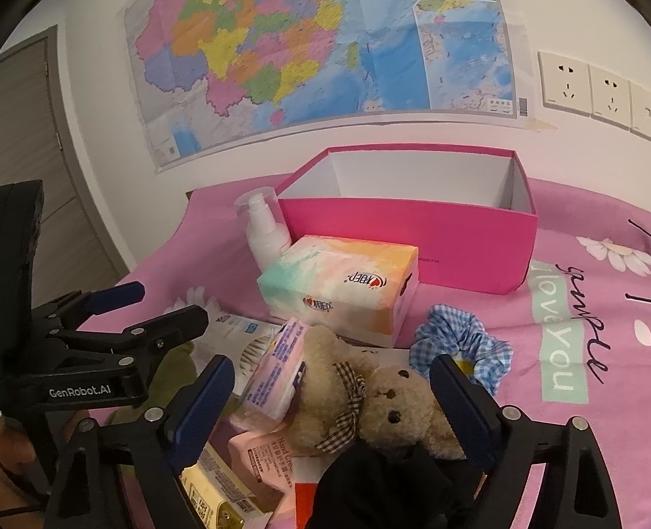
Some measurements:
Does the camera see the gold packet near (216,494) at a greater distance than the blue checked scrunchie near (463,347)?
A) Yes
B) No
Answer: B)
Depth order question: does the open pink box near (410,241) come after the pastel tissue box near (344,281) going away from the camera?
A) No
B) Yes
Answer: B)
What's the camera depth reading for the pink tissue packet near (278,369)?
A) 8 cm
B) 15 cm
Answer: B)
